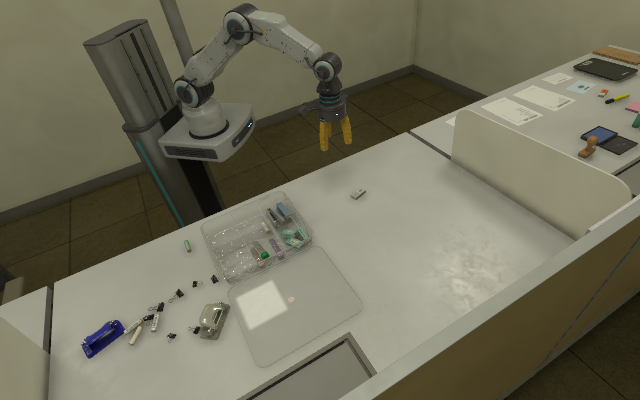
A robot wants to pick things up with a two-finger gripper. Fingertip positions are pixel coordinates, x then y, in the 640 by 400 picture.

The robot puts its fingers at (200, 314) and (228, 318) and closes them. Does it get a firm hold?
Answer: Yes

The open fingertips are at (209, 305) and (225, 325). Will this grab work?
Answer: Yes

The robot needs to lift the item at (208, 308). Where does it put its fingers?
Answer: [[197, 321], [225, 324]]

